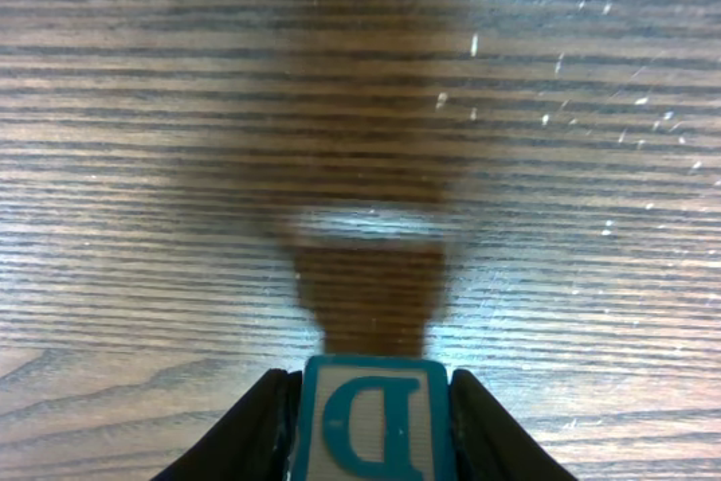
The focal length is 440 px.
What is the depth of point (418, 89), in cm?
8.2
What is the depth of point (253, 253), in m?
0.102
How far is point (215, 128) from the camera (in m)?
0.088
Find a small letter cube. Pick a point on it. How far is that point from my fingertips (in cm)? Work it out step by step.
Where the fingertips would meet: at (355, 394), depth ≈ 9.5 cm
Small letter cube: at (375, 431), depth ≈ 8.3 cm
Forward = object depth − fingertip depth = 8.3 − 9.5 = -1.2 cm
Right of the fingertips ≈ 0.4 cm
Down from the fingertips ≈ 0.3 cm
Distance = √(forward² + right² + down²) = √((-1.2)² + 0.4² + 0.3²) = 1.3 cm
